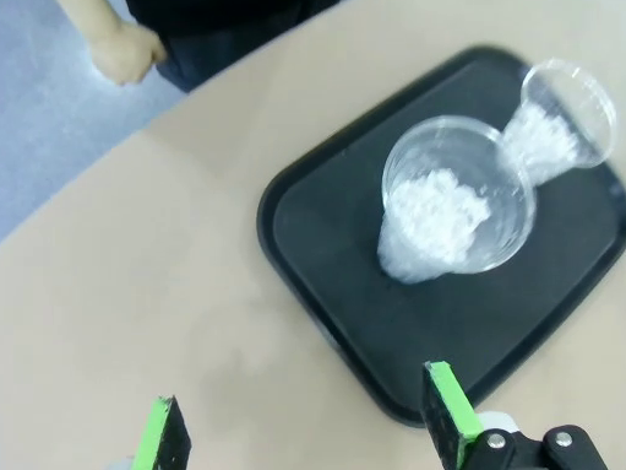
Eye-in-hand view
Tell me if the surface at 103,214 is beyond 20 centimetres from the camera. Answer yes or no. yes
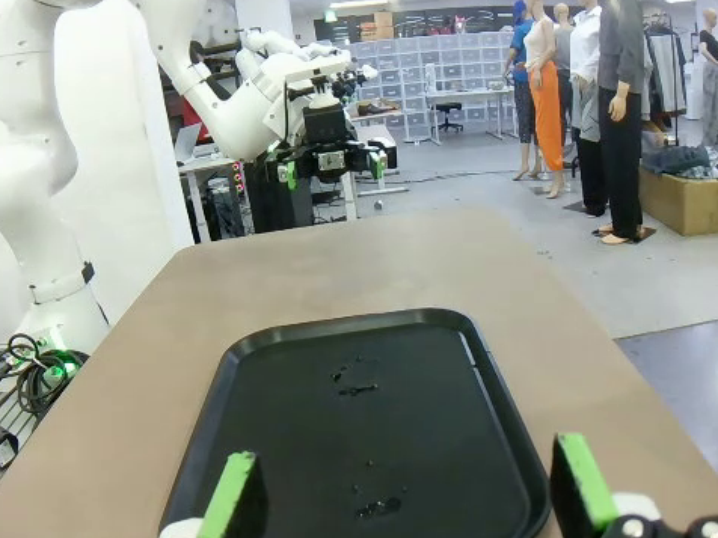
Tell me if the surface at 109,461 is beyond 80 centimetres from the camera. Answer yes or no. no
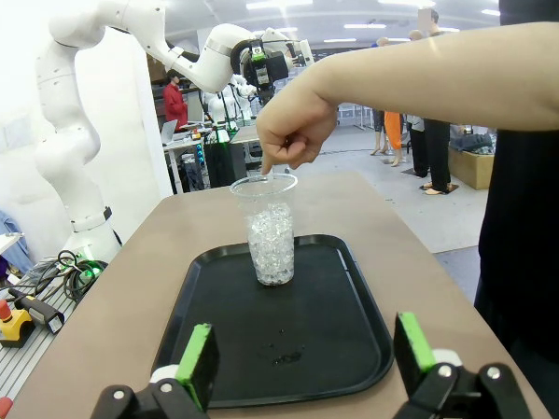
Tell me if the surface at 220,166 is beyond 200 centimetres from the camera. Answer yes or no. yes
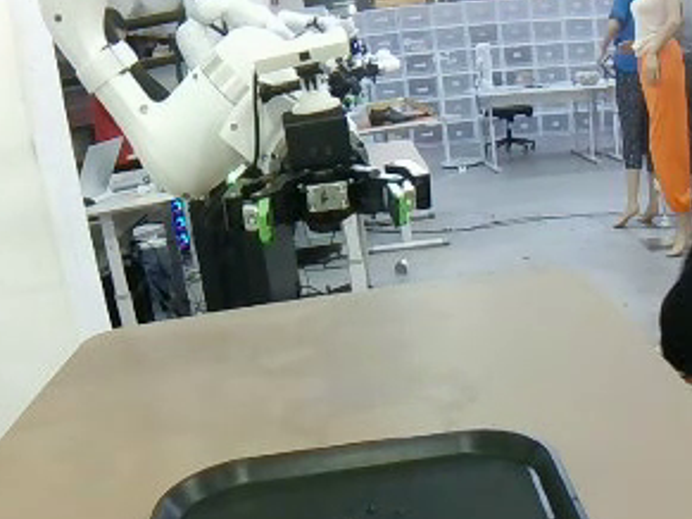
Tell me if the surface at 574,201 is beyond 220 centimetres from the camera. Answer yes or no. yes
